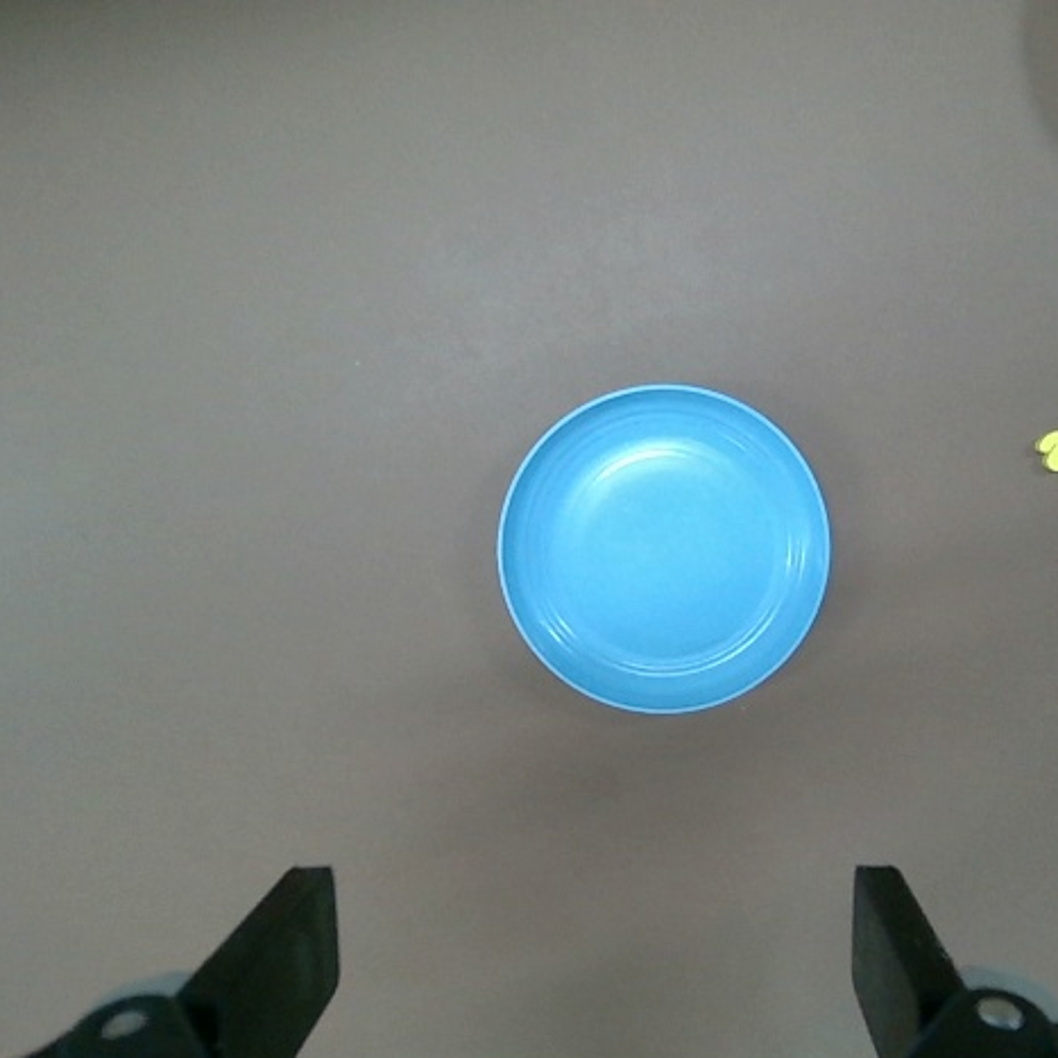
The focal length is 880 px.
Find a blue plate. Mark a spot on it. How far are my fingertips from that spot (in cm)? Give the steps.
Where the fingertips would meet: pixel (597, 886), depth: about 16.4 cm
Blue plate: pixel (667, 549), depth: about 54.0 cm
Forward = object depth - fingertip depth = 54.0 - 16.4 = 37.6 cm
Right of the fingertips: about 1.9 cm
Down from the fingertips: about -6.5 cm
Distance = sqrt(forward^2 + right^2 + down^2) = sqrt(37.6^2 + 1.9^2 + (-6.5)^2) = 38.2 cm
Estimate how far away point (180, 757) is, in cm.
55.5
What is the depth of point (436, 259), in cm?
51.8
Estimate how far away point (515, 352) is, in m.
0.527
